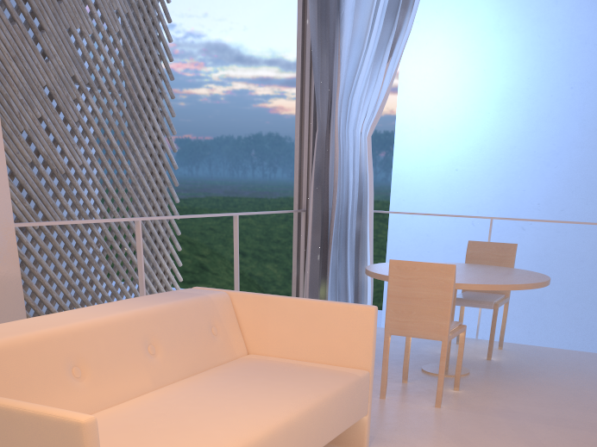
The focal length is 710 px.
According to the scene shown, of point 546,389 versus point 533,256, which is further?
point 533,256

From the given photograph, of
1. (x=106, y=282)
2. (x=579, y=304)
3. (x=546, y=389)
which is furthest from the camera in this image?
(x=579, y=304)

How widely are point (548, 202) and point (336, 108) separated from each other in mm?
6226

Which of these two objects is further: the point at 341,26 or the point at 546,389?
the point at 341,26

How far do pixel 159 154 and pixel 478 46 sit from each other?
4.85 meters

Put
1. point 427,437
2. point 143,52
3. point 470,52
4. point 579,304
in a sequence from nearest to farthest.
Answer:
point 427,437
point 143,52
point 579,304
point 470,52

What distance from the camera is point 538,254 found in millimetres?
8856

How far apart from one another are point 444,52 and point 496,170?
1412mm

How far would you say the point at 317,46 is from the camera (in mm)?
3047

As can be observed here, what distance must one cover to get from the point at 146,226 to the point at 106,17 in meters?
1.29

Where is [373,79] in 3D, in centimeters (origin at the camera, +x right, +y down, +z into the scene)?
(29, -51, 314)

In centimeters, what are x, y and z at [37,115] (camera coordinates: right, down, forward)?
(-138, -51, 427)

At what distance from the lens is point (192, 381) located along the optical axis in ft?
4.86

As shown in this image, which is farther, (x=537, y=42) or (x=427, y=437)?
(x=537, y=42)

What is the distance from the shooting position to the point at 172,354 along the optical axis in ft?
5.03

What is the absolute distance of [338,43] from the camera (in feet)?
10.5

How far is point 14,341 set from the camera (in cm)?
120

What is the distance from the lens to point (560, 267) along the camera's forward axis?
344 inches

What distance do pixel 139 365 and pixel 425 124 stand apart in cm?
834

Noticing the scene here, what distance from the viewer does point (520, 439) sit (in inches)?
70.3

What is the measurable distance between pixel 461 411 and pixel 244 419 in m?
0.99

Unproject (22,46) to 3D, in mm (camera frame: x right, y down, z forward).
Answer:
(-1380, -816, 4196)

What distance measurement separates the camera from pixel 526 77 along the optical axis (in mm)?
8950
